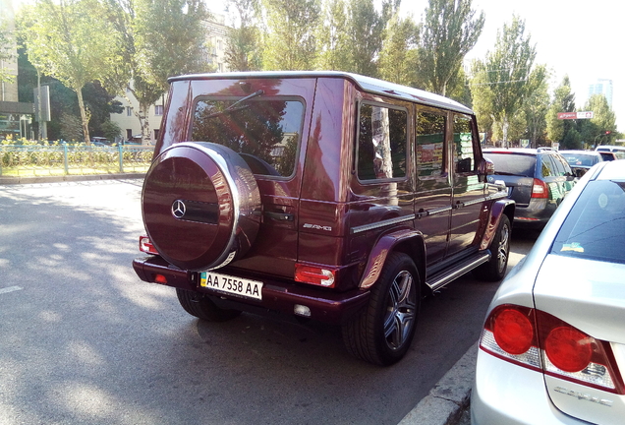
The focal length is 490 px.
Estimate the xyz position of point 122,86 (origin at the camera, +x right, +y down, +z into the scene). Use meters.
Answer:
(-10.82, -7.19, 27.80)

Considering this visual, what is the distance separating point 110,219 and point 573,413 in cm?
874

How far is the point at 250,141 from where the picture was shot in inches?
139

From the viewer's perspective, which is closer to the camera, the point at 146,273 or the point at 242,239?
the point at 242,239

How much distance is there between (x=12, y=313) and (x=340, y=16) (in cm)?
2745

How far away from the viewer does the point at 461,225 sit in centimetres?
495

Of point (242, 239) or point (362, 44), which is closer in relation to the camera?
point (242, 239)

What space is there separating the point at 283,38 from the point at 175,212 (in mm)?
25256

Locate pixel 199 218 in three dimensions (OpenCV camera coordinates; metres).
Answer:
(-0.73, 0.04, 3.17)

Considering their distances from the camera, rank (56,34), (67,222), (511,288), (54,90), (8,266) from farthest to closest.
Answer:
(54,90) → (56,34) → (67,222) → (8,266) → (511,288)

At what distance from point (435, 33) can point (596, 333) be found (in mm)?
32441

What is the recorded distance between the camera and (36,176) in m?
15.9

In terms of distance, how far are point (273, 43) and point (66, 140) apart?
2660cm

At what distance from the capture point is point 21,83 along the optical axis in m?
47.8

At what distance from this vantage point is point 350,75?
3.25 meters

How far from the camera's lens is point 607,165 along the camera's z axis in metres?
3.00

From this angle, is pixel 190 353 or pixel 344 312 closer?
pixel 344 312

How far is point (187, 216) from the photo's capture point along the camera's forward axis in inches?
127

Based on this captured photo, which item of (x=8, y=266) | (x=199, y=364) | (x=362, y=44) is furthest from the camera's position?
(x=362, y=44)

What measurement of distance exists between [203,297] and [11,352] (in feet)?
4.78

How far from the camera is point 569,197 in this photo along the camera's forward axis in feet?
8.80

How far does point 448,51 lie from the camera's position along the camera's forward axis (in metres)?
30.7

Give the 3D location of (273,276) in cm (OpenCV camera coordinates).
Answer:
(-27, 45, 340)
